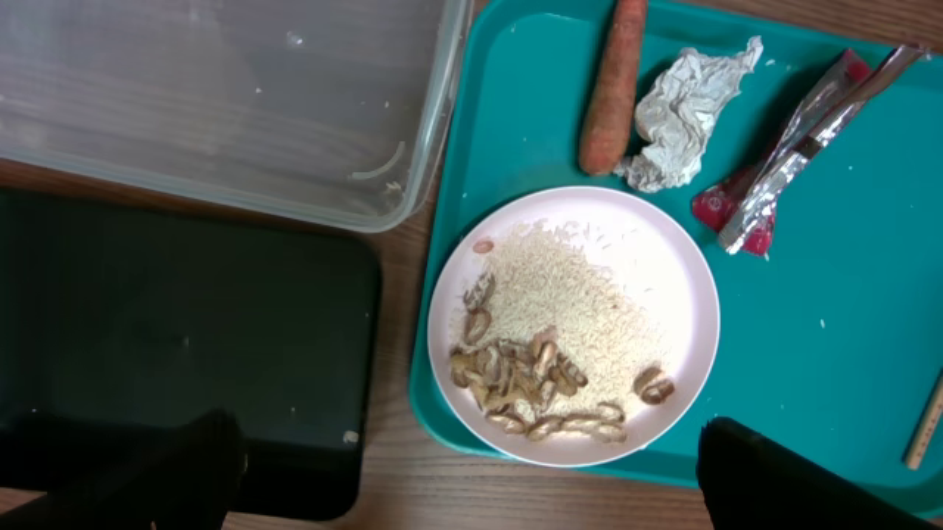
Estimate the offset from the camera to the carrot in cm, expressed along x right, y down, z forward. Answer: (7.7, -8.2, 27.4)
